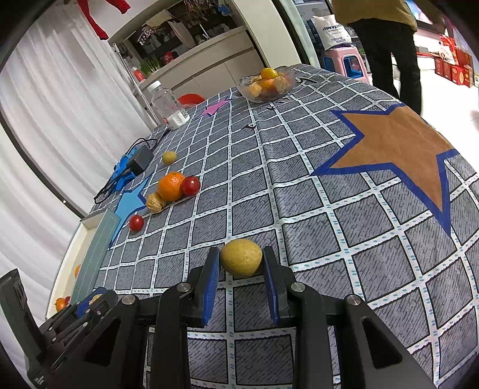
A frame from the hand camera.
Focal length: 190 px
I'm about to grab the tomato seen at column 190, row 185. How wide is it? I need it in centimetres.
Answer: 2.2 cm
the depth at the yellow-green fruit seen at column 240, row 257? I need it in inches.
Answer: 4.1 in
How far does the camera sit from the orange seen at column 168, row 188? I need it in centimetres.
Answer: 21.3 cm
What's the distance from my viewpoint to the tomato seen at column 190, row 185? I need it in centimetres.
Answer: 20.8 cm
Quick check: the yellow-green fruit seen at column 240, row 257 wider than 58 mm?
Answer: Nope
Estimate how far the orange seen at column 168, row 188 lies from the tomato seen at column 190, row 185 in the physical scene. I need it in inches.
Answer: 1.2 in
